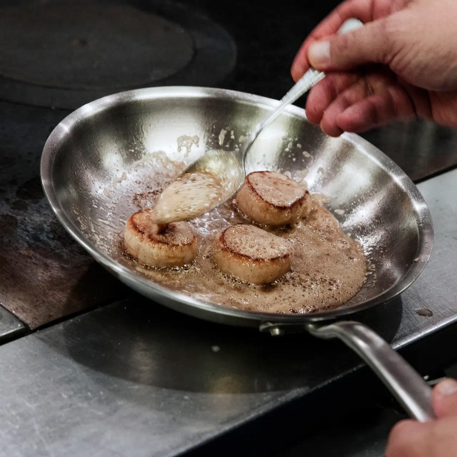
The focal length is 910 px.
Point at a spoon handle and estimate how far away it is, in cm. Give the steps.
Location: (298, 89)
Edge pixels: (243, 155), (358, 19)
Size in the image = sqrt((358 - 243)**2 + (155 - 19)**2) = 178 px
Actual size ~ 11.6 cm
Distance = focal length * actual size / size in the image = 910 * 11.6 / 178 = 59.3 cm
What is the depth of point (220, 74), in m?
0.799
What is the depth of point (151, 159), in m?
0.631
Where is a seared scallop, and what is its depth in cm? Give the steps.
Location: (252, 254)
Edge pixels: (215, 245), (290, 263)
Size in the image = sqrt((290 - 215)**2 + (263 - 245)**2) = 77 px
Actual size ~ 4.7 cm
Distance = focal length * actual size / size in the image = 910 * 4.7 / 77 = 55.5 cm
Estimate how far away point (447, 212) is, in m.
0.653
